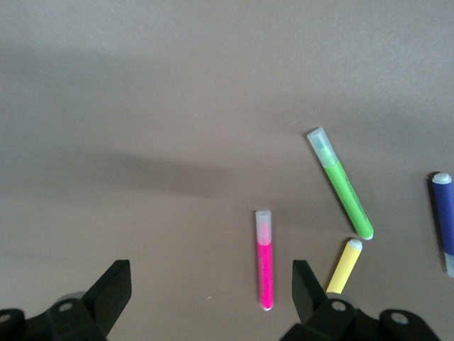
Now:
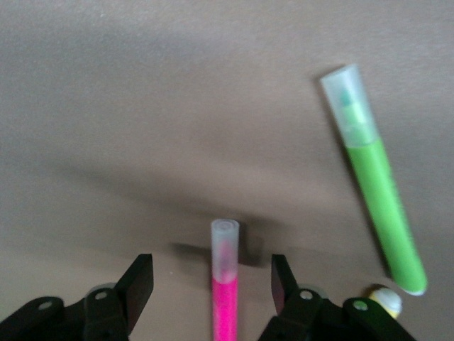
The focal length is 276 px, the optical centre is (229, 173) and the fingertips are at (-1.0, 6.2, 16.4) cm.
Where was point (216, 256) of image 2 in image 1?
[259, 230]
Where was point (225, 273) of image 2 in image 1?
[265, 239]
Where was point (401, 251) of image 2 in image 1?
[357, 217]
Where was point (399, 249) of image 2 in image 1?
[356, 216]
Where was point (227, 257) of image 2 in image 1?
[266, 230]
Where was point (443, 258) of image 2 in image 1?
[380, 217]
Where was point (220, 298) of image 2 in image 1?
[262, 253]
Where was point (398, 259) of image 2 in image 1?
[357, 221]
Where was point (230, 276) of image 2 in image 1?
[268, 241]
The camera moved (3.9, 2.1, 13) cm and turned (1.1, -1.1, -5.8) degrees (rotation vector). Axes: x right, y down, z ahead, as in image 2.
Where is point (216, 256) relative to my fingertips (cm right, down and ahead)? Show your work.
Match in image 1: (259, 230)
Lens distortion: small
Without the rotation = (259, 230) rotated by (-1.1, 1.1, 5.8) degrees = (258, 239)
Parallax in x = 258 - 216 = 42 px
Pixels from centre = 258 - 229 = 29 px
Depth = (focal length * move right - pixels from centre * move ahead) / parallax = (276 * 3.9 - 29 * 13) / 42 = (1076.4 - 377) / 42 = 699.4 / 42 = 16.7 cm
Right of the camera = (x - centre x) * depth / focal length = (216 - 229) * 16.7 / 276 = -0.8 cm
Down from the camera = (y - centre y) * depth / focal length = (256 - 173) * 16.7 / 276 = 5.0 cm
Offset = (right, down, depth) - fingertips = (-0.8, 5.0, 16.7) - (-1.0, 6.2, 16.4) = (0.2, -1.2, 0.3) cm
Between the fingers? maybe
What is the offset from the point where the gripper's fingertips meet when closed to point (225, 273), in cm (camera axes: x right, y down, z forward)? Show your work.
Match in image 1: (265, 239)
Lens distortion: small
Without the rotation = (265, 239) rotated by (-1.1, 1.1, 5.8) degrees = (263, 248)
Parallax in x = 263 - 225 = 38 px
Pixels from centre = 263 - 229 = 34 px
Depth = (focal length * move right - pixels from centre * move ahead) / parallax = (276 * 3.9 - 34 * 13) / 38 = (1076.4 - 442) / 38 = 634.4 / 38 = 16.7 cm
Right of the camera = (x - centre x) * depth / focal length = (225 - 229) * 16.7 / 276 = -0.2 cm
Down from the camera = (y - centre y) * depth / focal length = (273 - 173) * 16.7 / 276 = 6.1 cm
Offset = (right, down, depth) - fingertips = (-0.2, 6.1, 16.7) - (-1.0, 6.2, 16.4) = (0.8, -0.1, 0.3) cm
Between the fingers? yes
